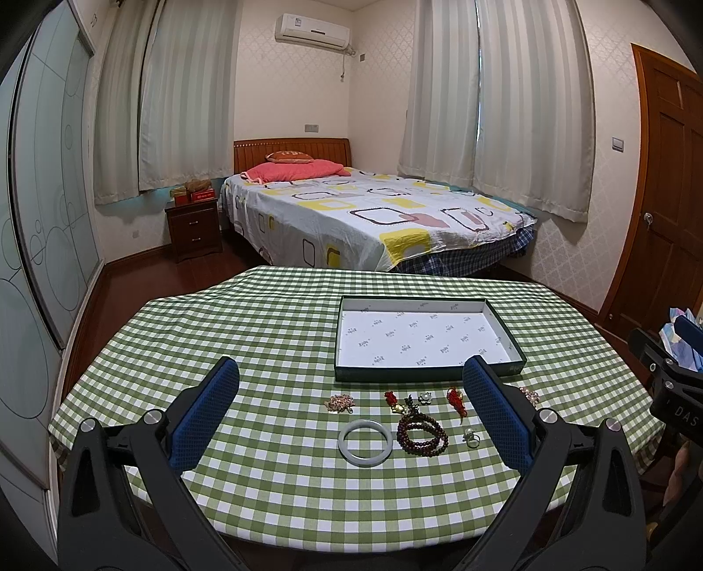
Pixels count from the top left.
| distance camera to the nightstand near (193, 231) | 193.6 centimeters |
| the table near (264, 334) camera distance | 49.3 centimeters |
| nearer item, the spot at pixel (385, 76) vs the shallow dark-green tray near (429, 376) | the shallow dark-green tray near (429, 376) |
